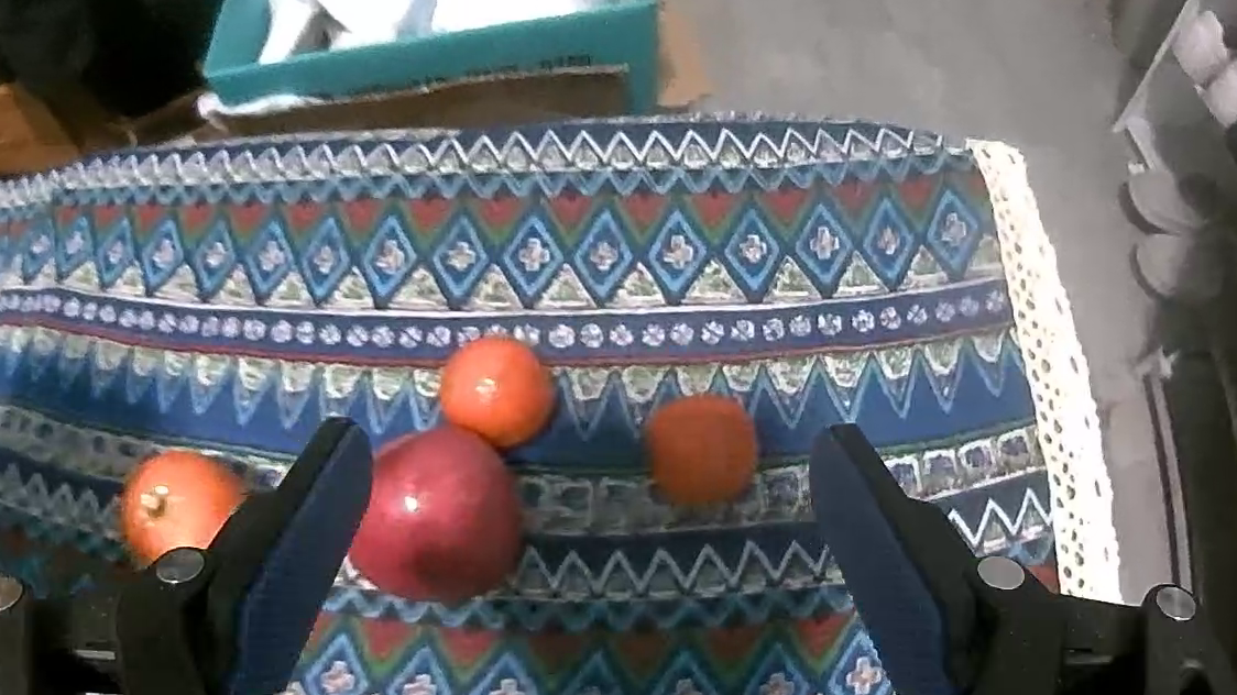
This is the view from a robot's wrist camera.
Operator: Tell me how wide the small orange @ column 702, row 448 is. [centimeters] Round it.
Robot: 4 cm.
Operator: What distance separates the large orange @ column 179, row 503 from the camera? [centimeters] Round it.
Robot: 22 cm.
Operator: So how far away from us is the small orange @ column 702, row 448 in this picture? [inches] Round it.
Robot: 10 in.
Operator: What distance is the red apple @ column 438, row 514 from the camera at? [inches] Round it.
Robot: 8 in.
